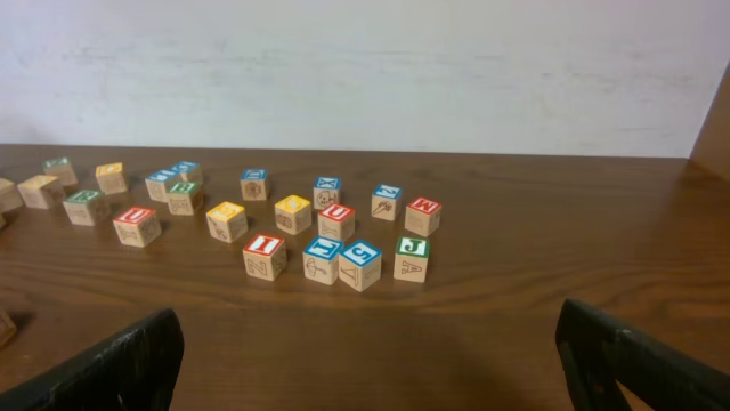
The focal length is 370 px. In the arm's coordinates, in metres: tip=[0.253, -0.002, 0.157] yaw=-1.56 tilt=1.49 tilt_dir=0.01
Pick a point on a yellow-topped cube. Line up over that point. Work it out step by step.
Yellow-topped cube: at (292, 209)
Where the gripper would land: below the picture
Error right in the picture ≈ -0.075 m
Error up in the picture ≈ 0.281 m
Picture right, in the arm's axes = (cos(yaw), sin(yaw)) = (cos(-1.56), sin(-1.56)) = (0.011, -1.000)
Picture up, in the arm's axes = (-sin(yaw), cos(yaw)) = (1.000, 0.011)
Move = error right * picture right + error up * picture up = -0.075 * (0.011, -1.000) + 0.281 * (1.000, 0.011) = (0.280, 0.078) m
Target = tip + move = (0.253, -0.002) + (0.280, 0.078) = (0.533, 0.076) m
Distance to move = sqrt(0.280^2 + 0.078^2) = 0.291 m
Lined up to begin with (within 0.02 m)? 0.291 >= 0.02, so no
